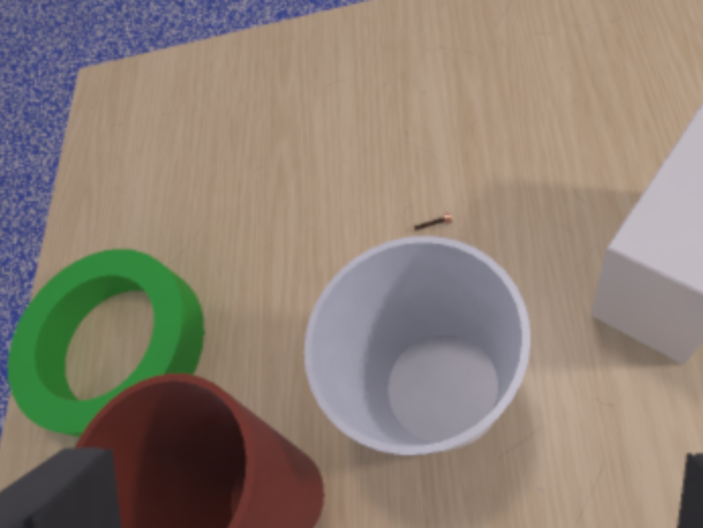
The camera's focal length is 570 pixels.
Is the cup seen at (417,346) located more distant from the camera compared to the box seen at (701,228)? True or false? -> True
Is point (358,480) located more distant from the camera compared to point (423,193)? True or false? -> False
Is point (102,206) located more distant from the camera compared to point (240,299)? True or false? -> True
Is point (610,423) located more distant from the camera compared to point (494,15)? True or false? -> False
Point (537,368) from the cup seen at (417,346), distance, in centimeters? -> About 6.3 centimetres apart.
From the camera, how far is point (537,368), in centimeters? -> The depth is 28.0 centimetres.
